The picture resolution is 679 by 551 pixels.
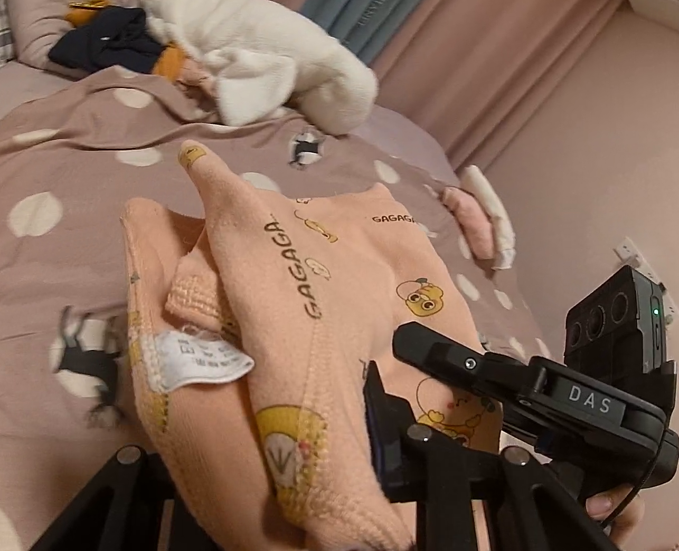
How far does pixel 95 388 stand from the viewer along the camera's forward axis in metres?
0.18

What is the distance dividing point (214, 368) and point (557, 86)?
2.06 meters

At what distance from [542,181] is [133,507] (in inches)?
68.05

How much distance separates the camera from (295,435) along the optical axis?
6.9cm

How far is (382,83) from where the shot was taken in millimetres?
1223

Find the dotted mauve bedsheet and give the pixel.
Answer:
(9, 271)

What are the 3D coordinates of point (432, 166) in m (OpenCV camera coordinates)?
(0.334, -0.395, 1.096)

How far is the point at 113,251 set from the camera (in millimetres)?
259

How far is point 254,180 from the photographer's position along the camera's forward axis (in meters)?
0.48

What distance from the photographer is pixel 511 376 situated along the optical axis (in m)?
0.13

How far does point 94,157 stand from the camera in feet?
1.03

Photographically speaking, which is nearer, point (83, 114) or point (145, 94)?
point (83, 114)

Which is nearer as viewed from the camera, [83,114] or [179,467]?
[179,467]

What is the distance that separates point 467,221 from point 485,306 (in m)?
0.24

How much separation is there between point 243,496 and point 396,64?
1.48 meters

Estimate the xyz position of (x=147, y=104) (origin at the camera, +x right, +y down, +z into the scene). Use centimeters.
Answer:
(-29.8, -27.4, 39.5)

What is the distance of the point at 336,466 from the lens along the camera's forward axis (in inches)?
2.61

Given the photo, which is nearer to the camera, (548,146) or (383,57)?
(383,57)
